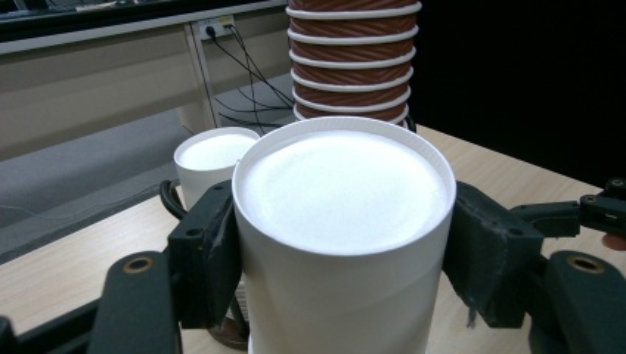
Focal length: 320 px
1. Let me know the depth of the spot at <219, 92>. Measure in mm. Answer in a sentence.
From the viewpoint of this photo, the spot at <219, 92> is 1586 mm away.
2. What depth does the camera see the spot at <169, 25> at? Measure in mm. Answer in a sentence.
The z-distance from the camera to the spot at <169, 25> is 1320 mm.
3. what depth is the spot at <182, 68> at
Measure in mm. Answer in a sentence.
The z-distance from the camera to the spot at <182, 68> is 1435 mm.
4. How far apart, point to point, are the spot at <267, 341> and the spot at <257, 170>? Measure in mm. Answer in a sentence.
The direct distance between the spot at <267, 341> and the spot at <257, 170> works out to 48 mm.
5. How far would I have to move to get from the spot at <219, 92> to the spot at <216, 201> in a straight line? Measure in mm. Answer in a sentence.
distance from the spot at <219, 92> to the spot at <216, 201> is roughly 1621 mm
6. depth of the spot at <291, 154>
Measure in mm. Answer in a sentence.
The spot at <291, 154> lies at roughly 97 mm from the camera.
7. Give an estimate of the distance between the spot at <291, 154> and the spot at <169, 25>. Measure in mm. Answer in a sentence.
Measured in 3D, the distance from the spot at <291, 154> to the spot at <169, 25> is 1494 mm.
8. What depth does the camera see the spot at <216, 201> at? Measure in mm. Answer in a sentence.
The spot at <216, 201> appears at a camera distance of 86 mm.
